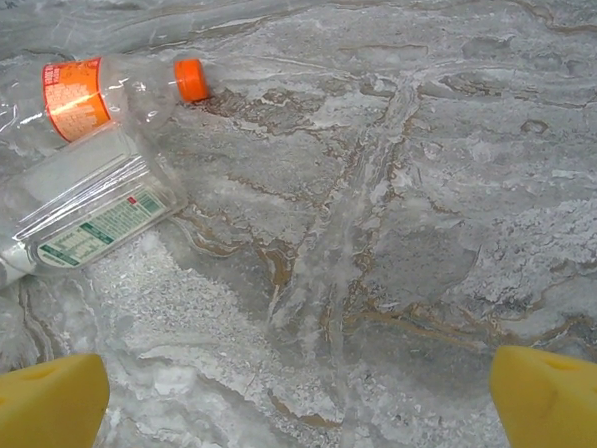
Compared with the orange-cap bottle near (x=94, y=92), is the green-label bottle near (x=94, y=216) closer to the camera? Answer: Yes.
what is the distance from camera to the spot at (x=34, y=270) minus the distance to the spot at (x=594, y=317)
A rough figure will do. Answer: 48 mm.
How far off is the spot at (x=485, y=218) from whoever took this picture? A rough figure will do. Answer: 220 mm.
Depth ordering question: the spot at (x=470, y=187) in front of the spot at (x=500, y=393) relative to the camera? Answer: No.
The spot at (x=555, y=439) is how far from the camera? A rough figure will do. Answer: 73 mm.
What depth does the camera see the spot at (x=525, y=89) at? A rough figure will do. Answer: 254 mm.
